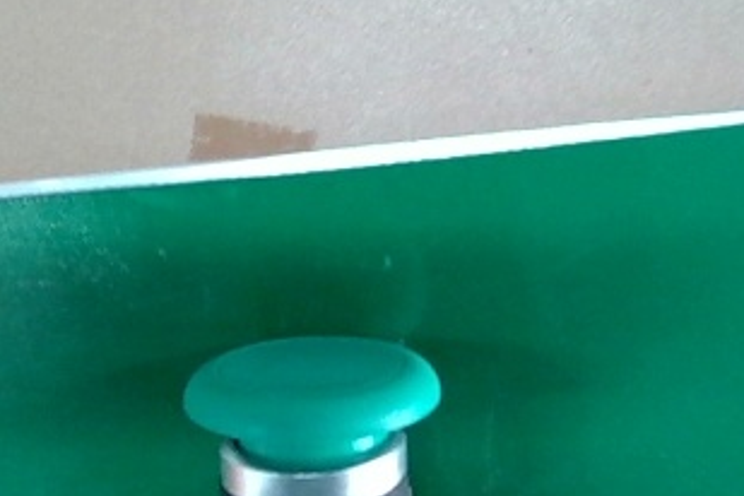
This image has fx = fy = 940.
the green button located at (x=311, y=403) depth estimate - 138 mm.
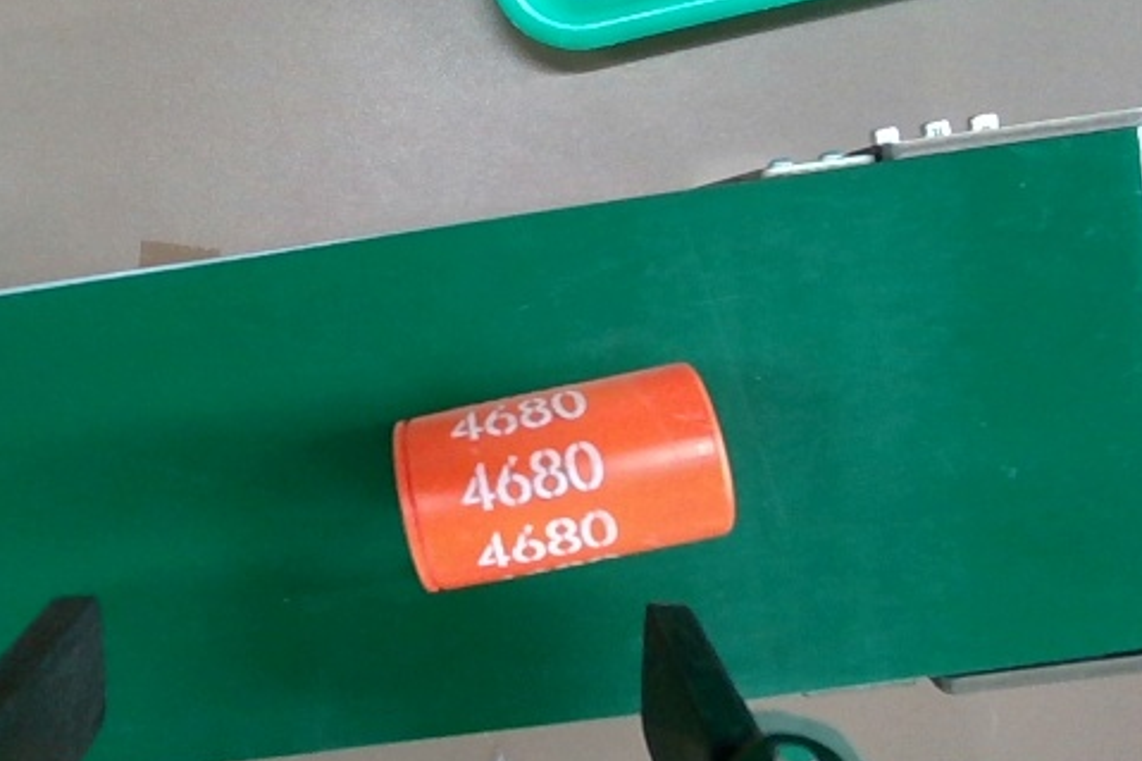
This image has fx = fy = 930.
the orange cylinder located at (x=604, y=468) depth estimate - 199 mm.
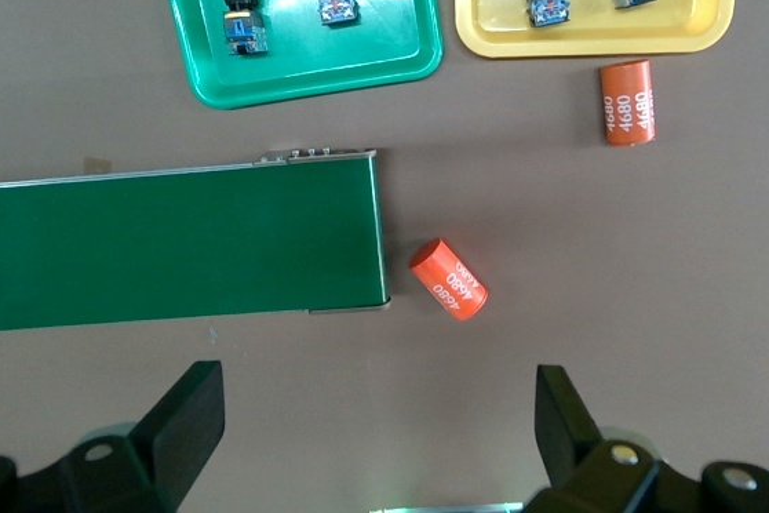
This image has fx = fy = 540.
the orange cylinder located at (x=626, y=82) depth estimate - 514 mm.
